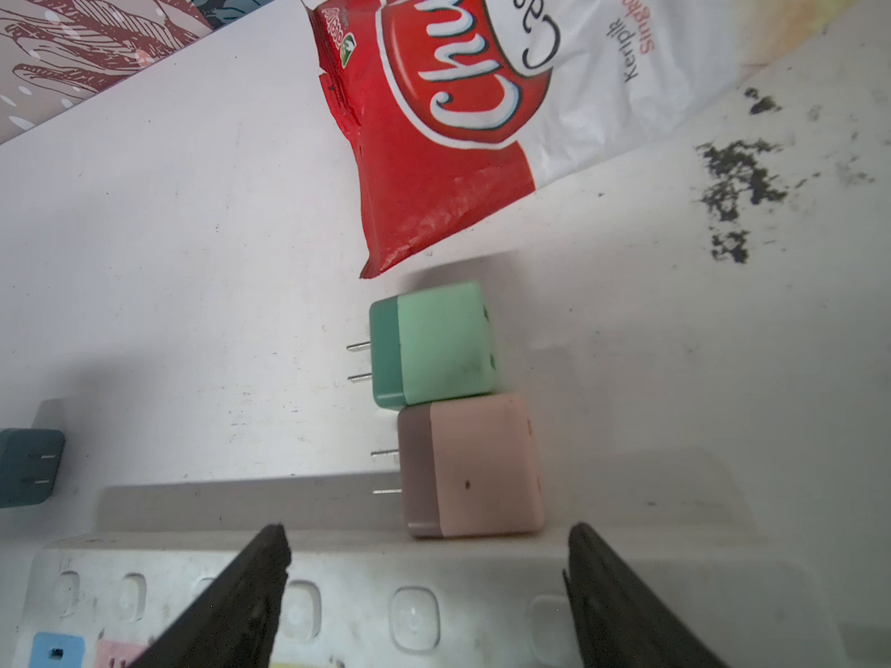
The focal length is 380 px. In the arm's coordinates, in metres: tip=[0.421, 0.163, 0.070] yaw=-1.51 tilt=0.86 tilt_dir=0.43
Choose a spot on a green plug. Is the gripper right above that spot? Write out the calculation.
Green plug: at (437, 344)
Spot straight below the gripper: (458, 524)
Gap right in the picture ≈ -0.006 m
Gap up in the picture ≈ 0.056 m
Picture right, in the arm's axes = (cos(yaw), sin(yaw)) = (cos(-1.51), sin(-1.51)) = (0.061, -0.998)
Picture up, in the arm's axes = (-sin(yaw), cos(yaw)) = (0.998, 0.061)
Move = gap right × picture right + gap up × picture up = -0.006 × (0.061, -0.998) + 0.056 × (0.998, 0.061) = (0.056, 0.009) m
New position = tip + move = (0.421, 0.163) + (0.056, 0.009) = (0.477, 0.172) m
Distance to move = √(0.056² + 0.009²) = 0.057 m
Lined up (within 0.02 m)? 0.057 ≥ 0.02, so no
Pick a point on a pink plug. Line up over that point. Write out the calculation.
Pink plug: at (472, 465)
Spot straight below the gripper: (458, 524)
Gap right in the picture ≈ 0.005 m
Gap up in the picture ≈ 0.017 m
Picture right, in the arm's axes = (cos(yaw), sin(yaw)) = (cos(-1.51), sin(-1.51)) = (0.061, -0.998)
Picture up, in the arm's axes = (-sin(yaw), cos(yaw)) = (0.998, 0.061)
Move = gap right × picture right + gap up × picture up = 0.005 × (0.061, -0.998) + 0.017 × (0.998, 0.061) = (0.017, -0.004) m
New position = tip + move = (0.421, 0.163) + (0.017, -0.004) = (0.438, 0.159) m
Distance to move = √(0.017² + (-0.004)²) = 0.017 m
Lined up to begin with (within 0.02 m)? 0.017 < 0.02, so yes
